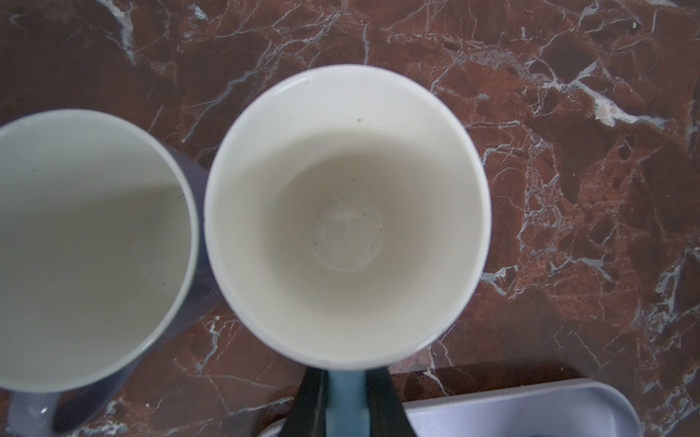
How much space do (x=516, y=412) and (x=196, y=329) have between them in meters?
0.226

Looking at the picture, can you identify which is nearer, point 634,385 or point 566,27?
point 634,385

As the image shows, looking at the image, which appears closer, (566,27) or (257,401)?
(257,401)

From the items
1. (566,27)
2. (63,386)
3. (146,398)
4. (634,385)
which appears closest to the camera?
(63,386)

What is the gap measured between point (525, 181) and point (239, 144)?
20.7 cm

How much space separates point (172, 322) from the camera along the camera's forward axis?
86 millimetres

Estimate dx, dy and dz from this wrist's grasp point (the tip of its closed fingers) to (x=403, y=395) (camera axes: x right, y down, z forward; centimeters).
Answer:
(3.8, 6.4, 7.5)

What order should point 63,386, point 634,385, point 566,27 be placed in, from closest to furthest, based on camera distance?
point 63,386, point 634,385, point 566,27

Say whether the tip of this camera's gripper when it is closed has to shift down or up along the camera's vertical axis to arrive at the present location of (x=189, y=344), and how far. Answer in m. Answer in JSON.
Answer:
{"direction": "down", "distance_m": 0.027}

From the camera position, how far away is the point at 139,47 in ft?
0.575

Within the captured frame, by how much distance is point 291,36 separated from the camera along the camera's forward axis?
0.606ft

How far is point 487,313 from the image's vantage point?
179 millimetres

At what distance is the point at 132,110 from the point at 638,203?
390mm

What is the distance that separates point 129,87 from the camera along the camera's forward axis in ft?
0.565

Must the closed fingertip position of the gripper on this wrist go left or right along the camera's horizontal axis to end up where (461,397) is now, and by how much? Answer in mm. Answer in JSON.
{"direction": "right", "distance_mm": 75}

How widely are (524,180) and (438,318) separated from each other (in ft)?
0.567

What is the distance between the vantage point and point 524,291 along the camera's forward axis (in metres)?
0.183

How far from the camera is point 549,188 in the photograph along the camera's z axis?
7.55 inches

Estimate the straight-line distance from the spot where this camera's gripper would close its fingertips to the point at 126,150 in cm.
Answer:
12.0

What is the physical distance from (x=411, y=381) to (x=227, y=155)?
177mm

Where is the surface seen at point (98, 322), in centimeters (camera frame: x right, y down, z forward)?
(-10.9, 4.3, 10.7)

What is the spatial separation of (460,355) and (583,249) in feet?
0.409

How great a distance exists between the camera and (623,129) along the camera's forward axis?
202 mm

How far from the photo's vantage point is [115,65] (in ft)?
0.566

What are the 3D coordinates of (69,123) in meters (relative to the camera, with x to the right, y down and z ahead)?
(-0.100, -0.031, 0.087)

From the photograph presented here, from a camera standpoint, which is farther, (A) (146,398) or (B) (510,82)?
(B) (510,82)

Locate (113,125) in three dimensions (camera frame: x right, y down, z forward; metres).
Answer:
(-0.084, -0.031, 0.087)
